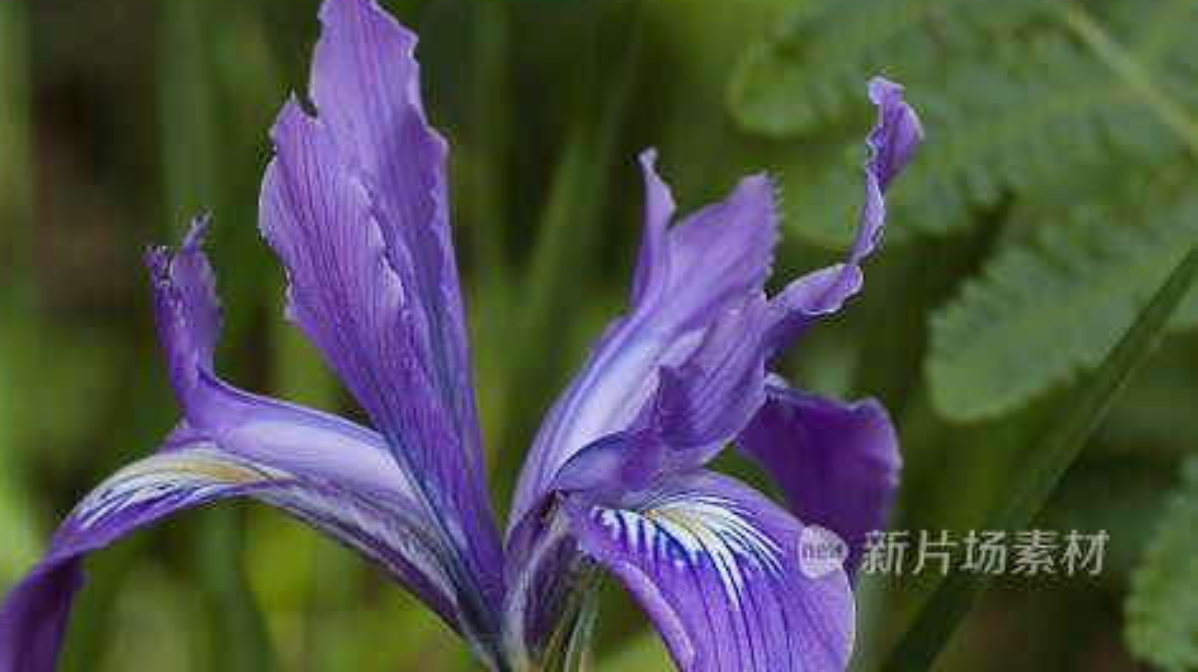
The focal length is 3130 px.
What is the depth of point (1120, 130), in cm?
36.9
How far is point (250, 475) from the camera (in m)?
0.275
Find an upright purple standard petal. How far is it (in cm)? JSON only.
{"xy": [397, 178], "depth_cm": 27.3}
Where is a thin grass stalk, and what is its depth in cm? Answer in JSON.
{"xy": [184, 201], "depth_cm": 40.9}
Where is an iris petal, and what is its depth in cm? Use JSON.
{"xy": [374, 333], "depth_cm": 26.7}
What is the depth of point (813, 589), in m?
0.251
